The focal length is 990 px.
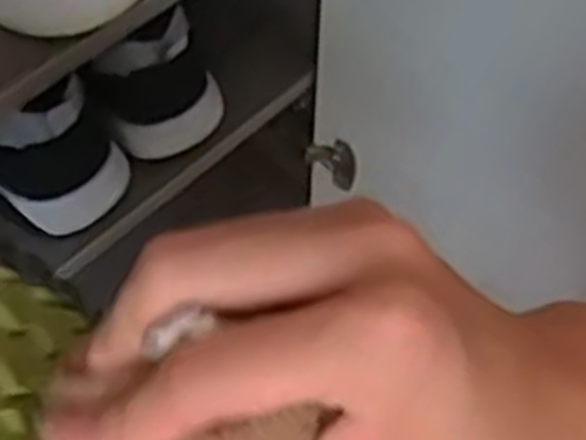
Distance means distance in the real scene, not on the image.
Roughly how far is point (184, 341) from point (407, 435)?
5.9cm

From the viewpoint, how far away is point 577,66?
639mm

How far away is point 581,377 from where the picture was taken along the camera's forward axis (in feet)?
0.914

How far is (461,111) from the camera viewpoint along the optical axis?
2.377 ft

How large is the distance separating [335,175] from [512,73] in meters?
0.246

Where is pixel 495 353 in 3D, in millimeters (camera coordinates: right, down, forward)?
(52, 34, 253)

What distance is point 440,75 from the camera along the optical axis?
71.0 centimetres

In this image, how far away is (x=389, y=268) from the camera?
239mm

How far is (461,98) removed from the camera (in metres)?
0.715

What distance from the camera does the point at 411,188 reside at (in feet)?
2.740

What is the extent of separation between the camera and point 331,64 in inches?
30.61

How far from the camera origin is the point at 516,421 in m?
0.260

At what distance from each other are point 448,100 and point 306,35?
0.148m

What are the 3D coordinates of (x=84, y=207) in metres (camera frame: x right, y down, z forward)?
(-0.146, -0.009, 0.701)

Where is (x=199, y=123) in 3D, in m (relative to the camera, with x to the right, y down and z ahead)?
(-0.069, -0.072, 0.733)
